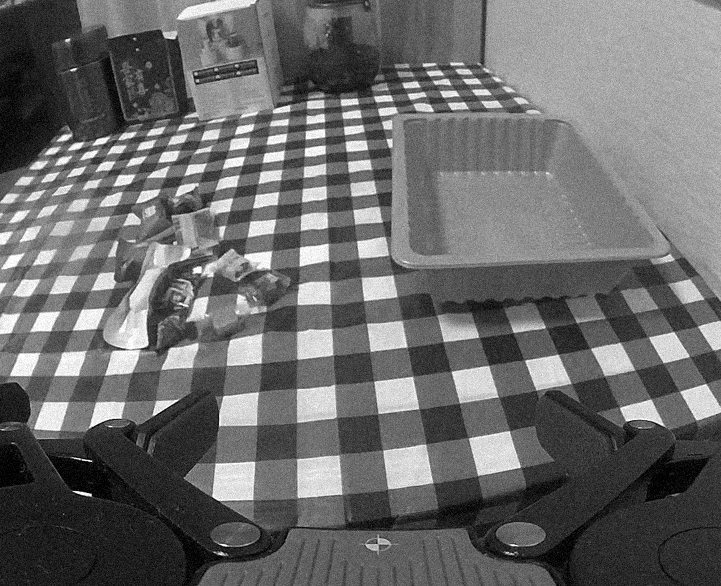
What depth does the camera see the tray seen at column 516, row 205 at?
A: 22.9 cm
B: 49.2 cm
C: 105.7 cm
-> B
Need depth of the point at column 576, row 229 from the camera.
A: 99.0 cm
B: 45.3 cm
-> B
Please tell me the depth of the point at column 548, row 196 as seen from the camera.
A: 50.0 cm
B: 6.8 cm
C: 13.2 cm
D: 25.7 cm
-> A
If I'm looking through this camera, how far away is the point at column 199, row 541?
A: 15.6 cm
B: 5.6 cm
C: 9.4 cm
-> B
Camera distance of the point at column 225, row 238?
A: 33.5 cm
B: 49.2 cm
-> B
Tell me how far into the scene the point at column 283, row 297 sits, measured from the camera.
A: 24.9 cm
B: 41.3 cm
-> B
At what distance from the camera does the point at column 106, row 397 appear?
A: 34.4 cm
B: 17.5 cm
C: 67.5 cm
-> A
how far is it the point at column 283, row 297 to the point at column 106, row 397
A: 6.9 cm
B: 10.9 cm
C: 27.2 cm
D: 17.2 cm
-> D
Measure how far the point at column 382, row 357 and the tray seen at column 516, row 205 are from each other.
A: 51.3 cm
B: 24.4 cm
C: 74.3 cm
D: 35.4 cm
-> B
